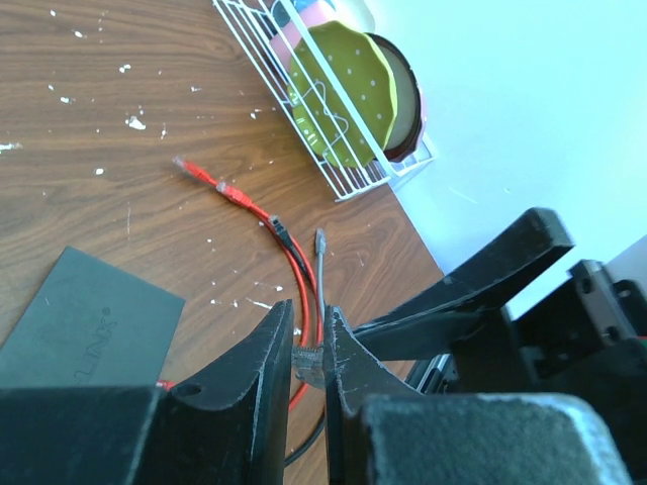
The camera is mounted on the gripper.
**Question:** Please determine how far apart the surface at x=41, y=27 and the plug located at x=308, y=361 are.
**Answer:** Approx. 0.437 metres.

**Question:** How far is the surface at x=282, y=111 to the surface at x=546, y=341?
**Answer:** Approx. 0.539 metres.

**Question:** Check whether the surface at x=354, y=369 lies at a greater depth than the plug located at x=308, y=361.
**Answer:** Nope.

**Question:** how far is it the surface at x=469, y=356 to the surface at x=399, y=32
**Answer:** Approx. 0.716 metres.

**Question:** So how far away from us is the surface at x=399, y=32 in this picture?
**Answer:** Approx. 0.747 metres.

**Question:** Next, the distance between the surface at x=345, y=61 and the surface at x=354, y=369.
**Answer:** Approx. 0.509 metres.

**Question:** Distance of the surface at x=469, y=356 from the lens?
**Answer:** Approx. 0.205 metres.

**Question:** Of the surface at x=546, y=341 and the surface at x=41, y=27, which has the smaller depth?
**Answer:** The surface at x=546, y=341.

